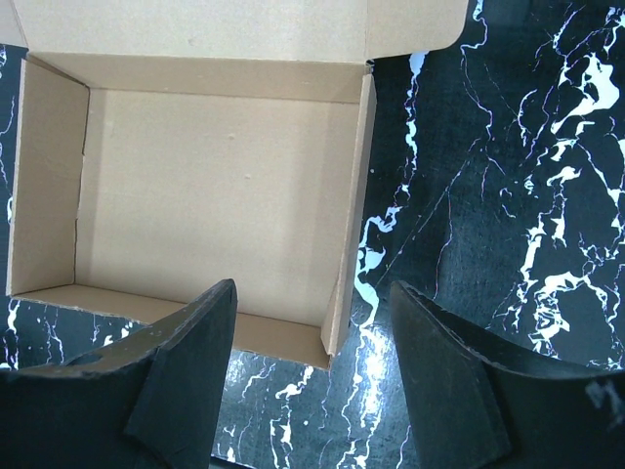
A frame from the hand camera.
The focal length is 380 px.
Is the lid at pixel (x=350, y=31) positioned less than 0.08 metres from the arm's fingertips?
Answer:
no
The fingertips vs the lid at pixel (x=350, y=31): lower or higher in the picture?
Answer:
lower
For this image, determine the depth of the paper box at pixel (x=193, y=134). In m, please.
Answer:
0.321
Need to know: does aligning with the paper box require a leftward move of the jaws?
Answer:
yes
